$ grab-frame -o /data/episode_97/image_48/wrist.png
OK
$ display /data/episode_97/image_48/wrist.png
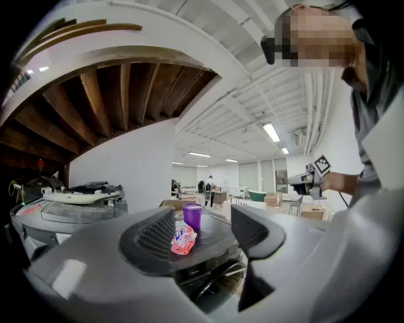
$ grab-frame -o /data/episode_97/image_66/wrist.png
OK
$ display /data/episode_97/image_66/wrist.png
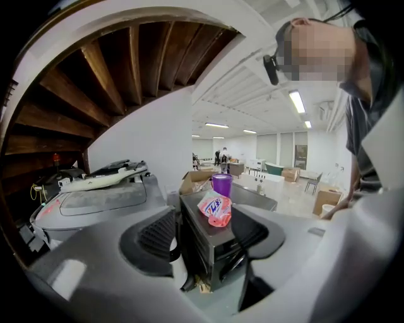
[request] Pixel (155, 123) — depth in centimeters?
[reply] Depth: 134 cm.
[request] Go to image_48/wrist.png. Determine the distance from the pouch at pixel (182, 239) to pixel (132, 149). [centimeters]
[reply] About 149 cm, straight-line.
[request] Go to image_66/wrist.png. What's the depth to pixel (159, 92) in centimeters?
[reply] The depth is 124 cm.
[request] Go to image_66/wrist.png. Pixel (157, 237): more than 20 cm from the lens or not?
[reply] No.
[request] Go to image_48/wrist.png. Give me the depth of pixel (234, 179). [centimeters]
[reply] Approximately 626 cm.
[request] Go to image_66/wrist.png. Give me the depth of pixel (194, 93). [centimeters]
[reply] Somewhere near 163 cm.
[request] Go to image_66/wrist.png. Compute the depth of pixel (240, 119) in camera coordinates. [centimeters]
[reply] 366 cm.
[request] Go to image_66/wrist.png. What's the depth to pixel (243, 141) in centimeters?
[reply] Roughly 636 cm.
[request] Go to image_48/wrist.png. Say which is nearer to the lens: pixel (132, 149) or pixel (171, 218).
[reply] Pretty sure it's pixel (171, 218).
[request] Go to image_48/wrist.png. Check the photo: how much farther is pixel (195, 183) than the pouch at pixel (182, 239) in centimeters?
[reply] Around 606 cm, I think.
